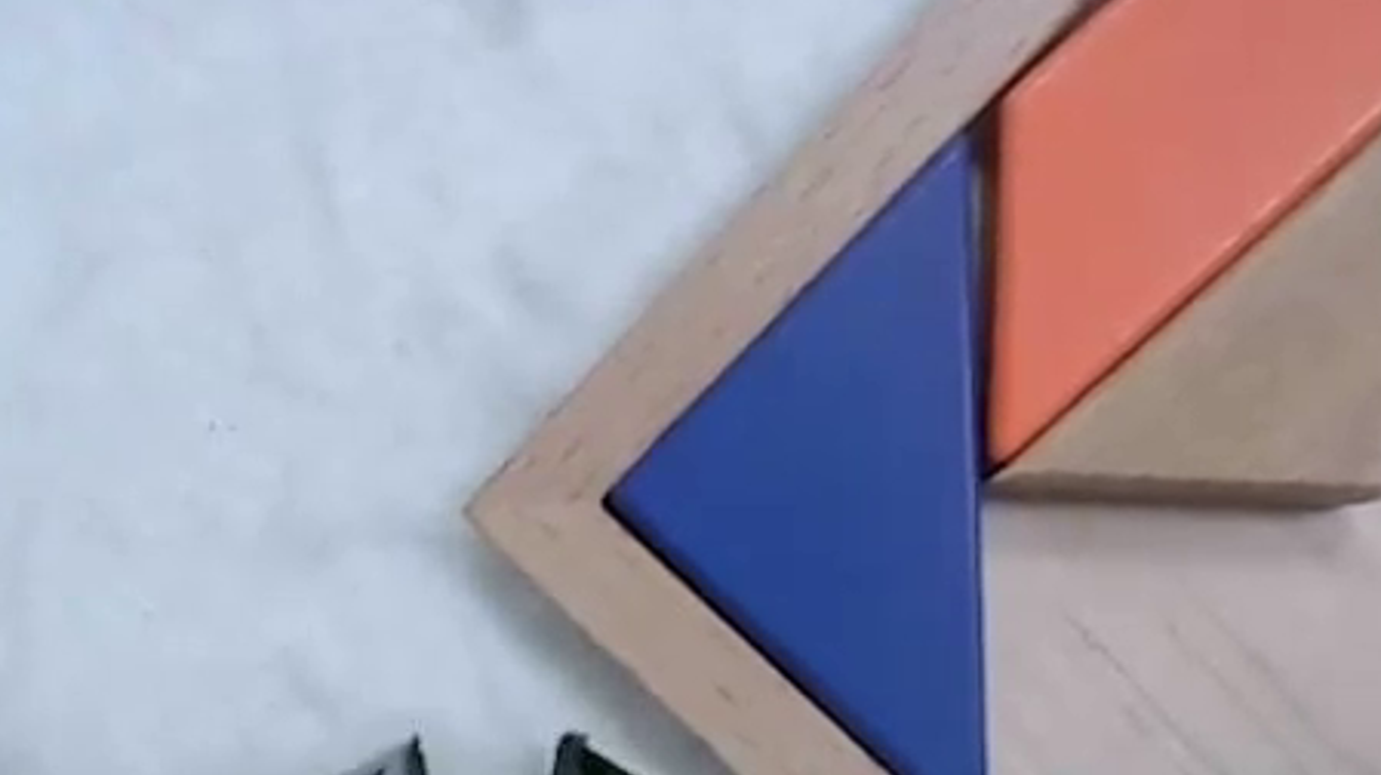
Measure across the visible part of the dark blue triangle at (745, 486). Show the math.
Real size ≈ 3.3 cm
Opposite edges: (613, 487), (979, 485)
Size in the image = √((979 - 613)² + (487 - 485)²) = 366 px
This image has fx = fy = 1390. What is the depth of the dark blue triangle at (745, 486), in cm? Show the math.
Distance from the camera = focal length × real size / size in the image = 1390 × 3.3 / 366 = 12.5 cm
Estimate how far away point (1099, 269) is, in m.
0.125
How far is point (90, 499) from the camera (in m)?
0.147
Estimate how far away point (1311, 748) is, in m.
0.129
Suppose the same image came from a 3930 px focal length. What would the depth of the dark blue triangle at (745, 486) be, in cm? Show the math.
Distance from the camera = focal length × real size / size in the image = 3930 × 3.3 / 366 = 35.4 cm
